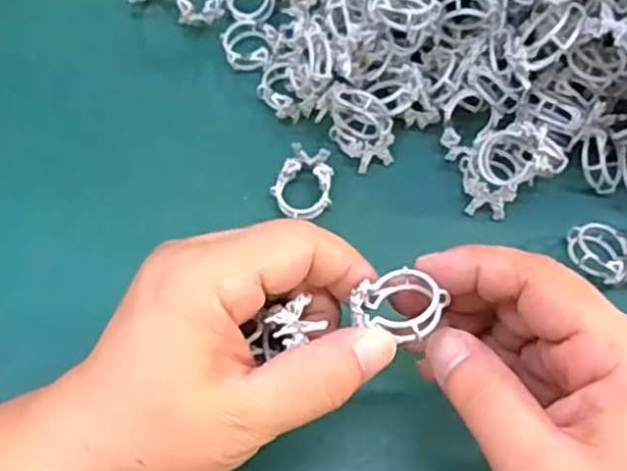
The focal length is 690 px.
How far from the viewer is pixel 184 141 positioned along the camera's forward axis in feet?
1.108

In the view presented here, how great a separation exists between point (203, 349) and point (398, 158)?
0.163 metres

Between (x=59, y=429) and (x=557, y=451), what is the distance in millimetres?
148

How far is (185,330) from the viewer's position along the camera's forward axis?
0.201 meters

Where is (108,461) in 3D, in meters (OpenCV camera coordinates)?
(-0.061, 0.068, 0.201)

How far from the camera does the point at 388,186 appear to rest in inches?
12.81

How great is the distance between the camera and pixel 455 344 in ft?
0.716

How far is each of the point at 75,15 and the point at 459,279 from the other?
257 mm

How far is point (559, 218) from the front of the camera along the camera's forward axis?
316 millimetres

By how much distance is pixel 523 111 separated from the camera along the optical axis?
0.315 metres

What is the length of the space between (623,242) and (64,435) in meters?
0.238

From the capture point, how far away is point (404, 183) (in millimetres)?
326

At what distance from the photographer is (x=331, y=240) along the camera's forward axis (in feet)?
0.733

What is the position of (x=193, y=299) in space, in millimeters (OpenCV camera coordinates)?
(-35, 20, 203)

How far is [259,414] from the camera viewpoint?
0.202 meters

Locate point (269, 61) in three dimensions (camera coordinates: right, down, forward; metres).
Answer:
(-0.021, -0.082, 0.342)

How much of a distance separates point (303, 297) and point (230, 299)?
33 mm

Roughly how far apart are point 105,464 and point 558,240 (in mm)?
215
